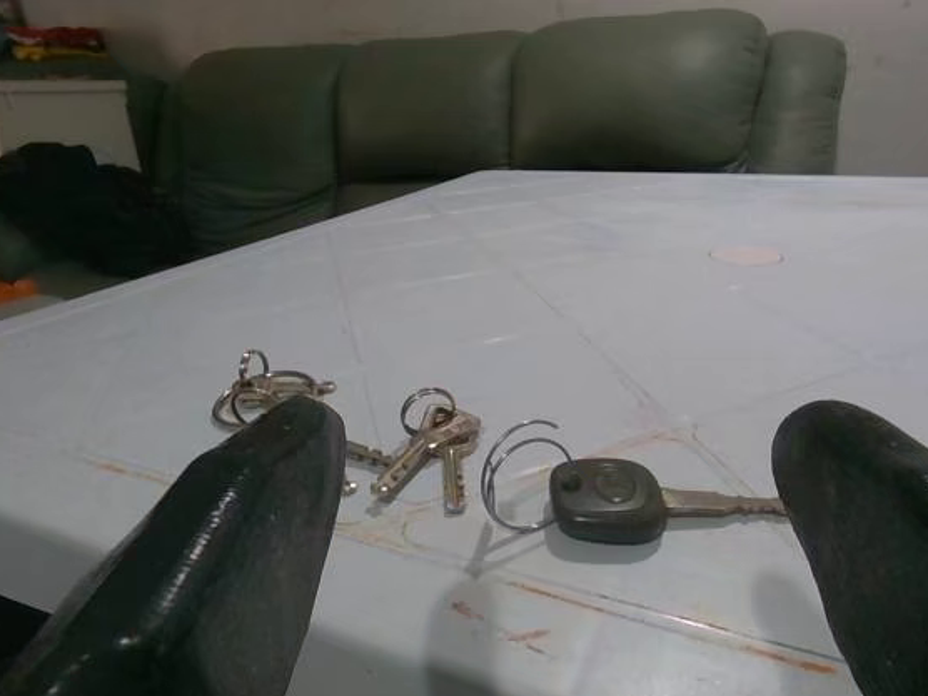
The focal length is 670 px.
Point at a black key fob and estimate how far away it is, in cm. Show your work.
Pixel: (605, 499)
Edge pixels: (551, 501), (663, 501)
Apparent size = 663 - 551 = 112 px
Real size ≈ 3.2 cm
Depth = focal length · real size / apparent size = 670 · 3.2 / 112 = 19.1 cm
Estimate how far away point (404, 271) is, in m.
0.45
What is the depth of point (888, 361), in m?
0.29
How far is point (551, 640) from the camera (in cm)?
15.8
